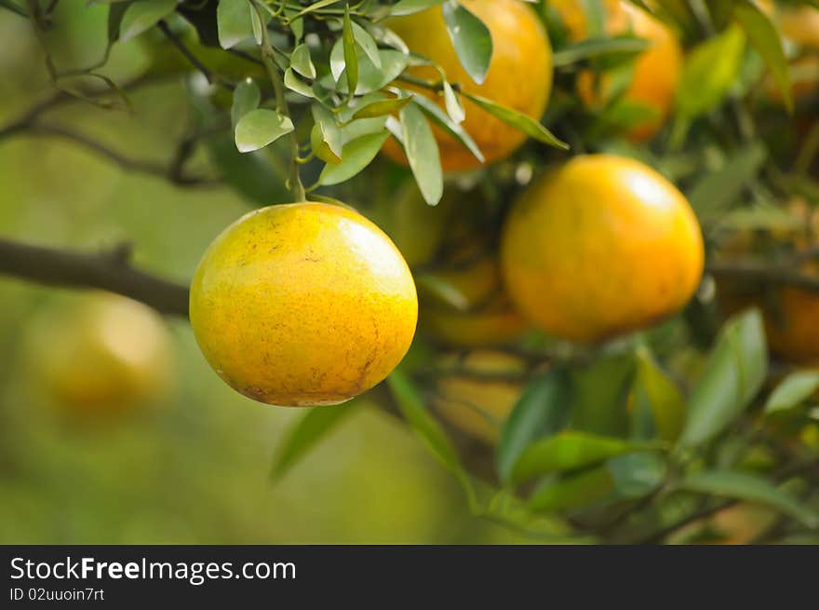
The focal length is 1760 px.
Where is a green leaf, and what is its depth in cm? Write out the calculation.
Pixel: (571, 453)
Opposite edges: (516, 464), (659, 443)
Size in the image = sqrt((659 - 516)^2 + (464 - 443)^2) = 145 px
True size: about 5.8 cm
Depth = focal length * true size / size in the image = 1760 * 5.8 / 145 = 70.4 cm
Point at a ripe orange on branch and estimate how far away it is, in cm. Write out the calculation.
Pixel: (303, 305)
Opposite edges: (190, 305), (417, 306)
Size in the image = sqrt((417 - 190)^2 + (306 - 305)^2) = 227 px
True size: about 6.5 cm
Depth = focal length * true size / size in the image = 1760 * 6.5 / 227 = 50.4 cm
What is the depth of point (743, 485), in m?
0.73
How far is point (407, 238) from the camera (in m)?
0.80
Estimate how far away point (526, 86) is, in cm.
63.8
